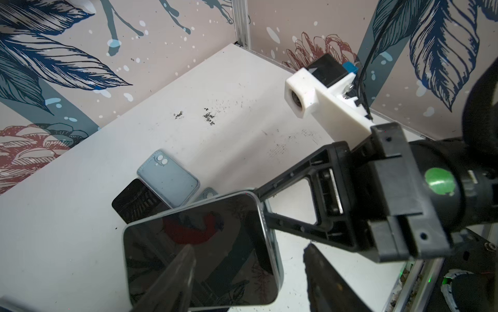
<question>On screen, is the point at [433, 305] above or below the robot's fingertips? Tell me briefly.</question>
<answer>The point at [433, 305] appears below the robot's fingertips in the photo.</answer>
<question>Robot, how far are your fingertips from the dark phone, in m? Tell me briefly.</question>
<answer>Roughly 0.368 m.</answer>
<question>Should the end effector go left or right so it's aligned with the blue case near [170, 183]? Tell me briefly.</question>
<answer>I'm going with left.</answer>
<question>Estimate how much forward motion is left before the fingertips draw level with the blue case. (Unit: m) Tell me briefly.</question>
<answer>Close to 0.257 m.</answer>
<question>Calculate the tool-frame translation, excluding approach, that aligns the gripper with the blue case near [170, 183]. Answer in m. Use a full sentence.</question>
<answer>The gripper should go 0.172 m to the left and 0.146 m down.</answer>
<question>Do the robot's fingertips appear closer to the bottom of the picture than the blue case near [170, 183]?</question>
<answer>Yes.</answer>
